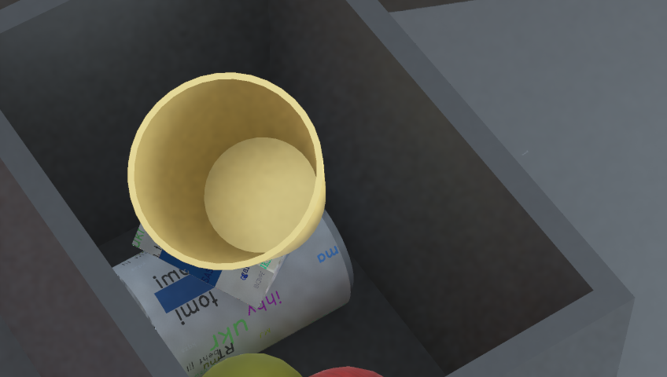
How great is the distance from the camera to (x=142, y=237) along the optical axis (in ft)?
3.446

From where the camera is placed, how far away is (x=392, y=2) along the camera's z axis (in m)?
1.541

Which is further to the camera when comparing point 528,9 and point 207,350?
point 528,9

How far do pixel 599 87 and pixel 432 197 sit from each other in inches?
10.23

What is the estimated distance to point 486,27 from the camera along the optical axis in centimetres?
130.4

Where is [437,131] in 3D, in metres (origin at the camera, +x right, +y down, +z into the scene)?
(0.050, -0.027, 1.007)

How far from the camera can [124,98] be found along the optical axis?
1.115m

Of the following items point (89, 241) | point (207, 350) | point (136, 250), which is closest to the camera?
point (89, 241)

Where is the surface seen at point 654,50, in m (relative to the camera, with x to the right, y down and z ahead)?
(0.197, -0.085, 1.294)

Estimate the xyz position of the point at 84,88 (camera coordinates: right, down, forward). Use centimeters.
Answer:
(-12.9, -5.2, 108.8)

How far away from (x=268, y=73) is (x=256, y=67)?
1.4cm

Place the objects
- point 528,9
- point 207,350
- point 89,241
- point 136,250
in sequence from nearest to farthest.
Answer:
point 89,241, point 207,350, point 136,250, point 528,9

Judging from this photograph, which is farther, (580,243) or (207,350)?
(207,350)

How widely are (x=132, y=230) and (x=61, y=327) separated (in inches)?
7.09

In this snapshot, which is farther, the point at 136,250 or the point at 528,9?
the point at 528,9

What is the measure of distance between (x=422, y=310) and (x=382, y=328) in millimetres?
41

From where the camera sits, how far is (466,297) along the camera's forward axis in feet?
3.529

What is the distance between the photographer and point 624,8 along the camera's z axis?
1313 mm

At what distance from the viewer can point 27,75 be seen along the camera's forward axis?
3.456ft

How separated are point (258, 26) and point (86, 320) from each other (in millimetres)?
232

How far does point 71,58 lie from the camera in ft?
3.489

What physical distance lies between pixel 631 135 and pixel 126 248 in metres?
0.309

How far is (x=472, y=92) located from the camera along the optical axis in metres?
1.275
